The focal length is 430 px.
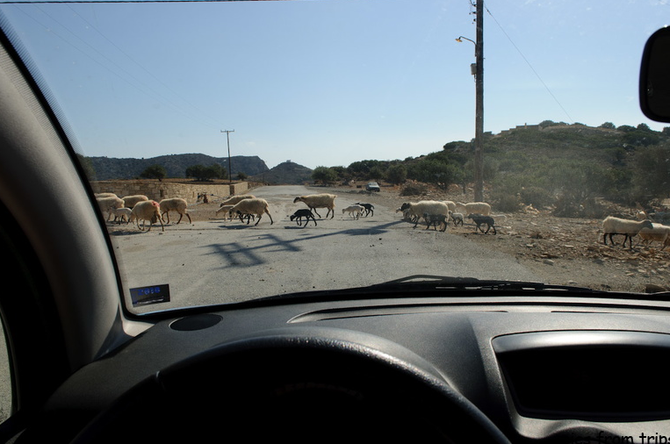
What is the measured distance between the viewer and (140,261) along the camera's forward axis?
14.9 feet

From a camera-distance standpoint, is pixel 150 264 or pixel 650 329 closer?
pixel 650 329

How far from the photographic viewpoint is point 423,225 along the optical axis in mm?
10471

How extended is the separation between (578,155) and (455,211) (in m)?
5.99

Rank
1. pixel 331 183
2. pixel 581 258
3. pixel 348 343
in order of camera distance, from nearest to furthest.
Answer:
pixel 348 343 → pixel 581 258 → pixel 331 183

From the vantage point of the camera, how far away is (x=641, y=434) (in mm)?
2051

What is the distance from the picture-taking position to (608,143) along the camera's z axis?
6.88 meters

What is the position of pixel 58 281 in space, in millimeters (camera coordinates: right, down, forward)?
(-1429, 306, 2234)

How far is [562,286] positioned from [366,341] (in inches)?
79.2

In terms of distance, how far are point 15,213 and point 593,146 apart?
338 inches

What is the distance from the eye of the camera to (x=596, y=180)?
880cm

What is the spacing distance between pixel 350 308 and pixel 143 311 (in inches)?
55.7

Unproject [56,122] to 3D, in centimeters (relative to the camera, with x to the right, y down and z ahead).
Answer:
(-146, -52, 227)

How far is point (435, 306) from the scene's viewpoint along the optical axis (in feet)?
9.04

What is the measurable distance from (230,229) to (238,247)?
2.60 metres

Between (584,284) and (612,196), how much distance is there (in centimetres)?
442

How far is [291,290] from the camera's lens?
398 centimetres

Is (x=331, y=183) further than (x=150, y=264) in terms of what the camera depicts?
Yes

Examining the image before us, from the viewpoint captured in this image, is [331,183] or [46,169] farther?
[331,183]

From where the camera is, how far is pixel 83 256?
234 cm

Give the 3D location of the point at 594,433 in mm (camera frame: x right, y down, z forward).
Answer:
(1202, 977, 1998)

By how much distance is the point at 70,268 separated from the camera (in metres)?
2.26

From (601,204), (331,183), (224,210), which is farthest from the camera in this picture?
(331,183)
